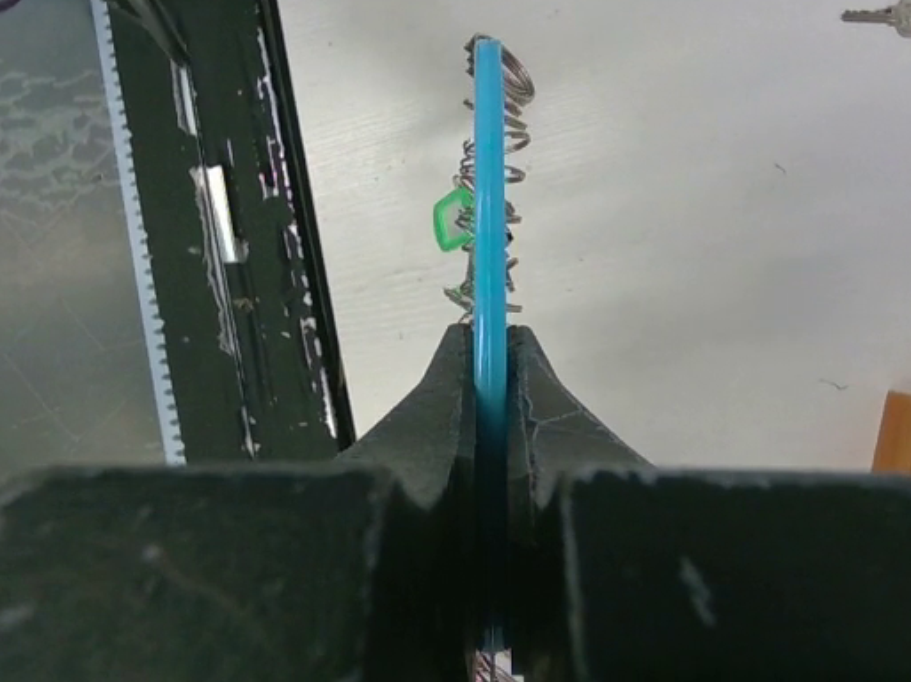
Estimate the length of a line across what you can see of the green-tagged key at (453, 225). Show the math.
Actual size ≈ 3.9 cm
Edge pixels: (453, 190), (453, 249)
Apparent size = 249 − 190 = 59 px
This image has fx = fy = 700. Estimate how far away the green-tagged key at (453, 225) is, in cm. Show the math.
Distance from the camera = focal length × actual size ÷ apparent size = 700 × 3.9 ÷ 59 = 46.3 cm
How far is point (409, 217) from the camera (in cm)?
47.0
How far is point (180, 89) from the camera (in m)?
0.497
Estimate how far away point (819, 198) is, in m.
0.429
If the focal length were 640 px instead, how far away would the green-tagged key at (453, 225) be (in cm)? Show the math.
Distance from the camera = focal length × actual size ÷ apparent size = 640 × 3.9 ÷ 59 = 42.3 cm
